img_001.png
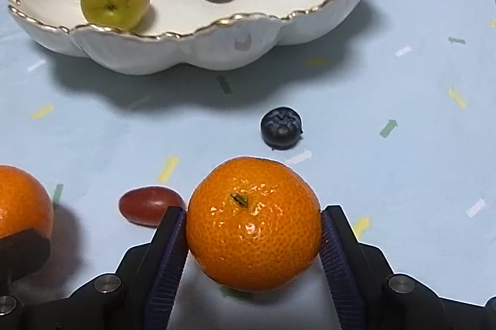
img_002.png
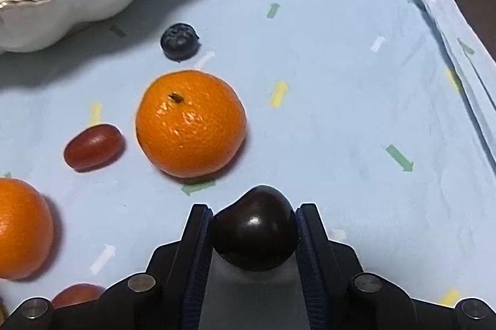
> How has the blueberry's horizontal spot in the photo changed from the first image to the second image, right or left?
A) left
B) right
A
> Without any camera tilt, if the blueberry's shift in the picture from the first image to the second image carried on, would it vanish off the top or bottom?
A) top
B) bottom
A
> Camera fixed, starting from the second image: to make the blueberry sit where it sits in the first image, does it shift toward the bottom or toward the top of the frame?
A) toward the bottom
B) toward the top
A
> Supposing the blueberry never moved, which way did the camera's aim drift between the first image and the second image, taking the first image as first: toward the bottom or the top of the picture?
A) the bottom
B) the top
A
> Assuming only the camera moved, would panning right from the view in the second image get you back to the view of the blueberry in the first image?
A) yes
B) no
B
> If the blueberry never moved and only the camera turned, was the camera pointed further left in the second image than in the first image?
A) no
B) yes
A
